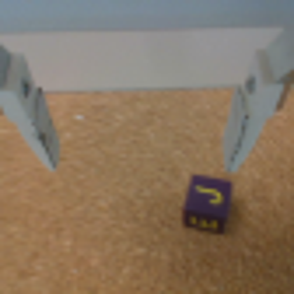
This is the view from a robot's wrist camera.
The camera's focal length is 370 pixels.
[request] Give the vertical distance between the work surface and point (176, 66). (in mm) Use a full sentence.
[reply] Relative to the work surface, the height of point (176, 66) is 31mm.
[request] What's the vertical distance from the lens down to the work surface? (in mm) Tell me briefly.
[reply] The lens's height over the work surface is 303mm.
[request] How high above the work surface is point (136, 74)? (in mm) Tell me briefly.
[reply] Point (136, 74) is 22mm above the work surface.
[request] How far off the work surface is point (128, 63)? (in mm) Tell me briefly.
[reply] Point (128, 63) is 36mm above the work surface.
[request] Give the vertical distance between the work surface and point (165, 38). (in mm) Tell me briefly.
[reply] Measured up from the work surface, point (165, 38) is at 67mm.
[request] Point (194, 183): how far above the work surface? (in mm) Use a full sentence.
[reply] Relative to the work surface, the height of point (194, 183) is 34mm.
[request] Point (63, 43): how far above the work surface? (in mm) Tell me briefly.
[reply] Point (63, 43) is 64mm above the work surface.
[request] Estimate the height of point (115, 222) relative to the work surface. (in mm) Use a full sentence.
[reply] Relative to the work surface, the height of point (115, 222) is 0mm.
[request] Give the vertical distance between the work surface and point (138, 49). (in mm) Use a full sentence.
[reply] Relative to the work surface, the height of point (138, 49) is 54mm.
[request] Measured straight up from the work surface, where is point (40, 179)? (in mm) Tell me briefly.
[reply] Point (40, 179) is 0mm above the work surface.
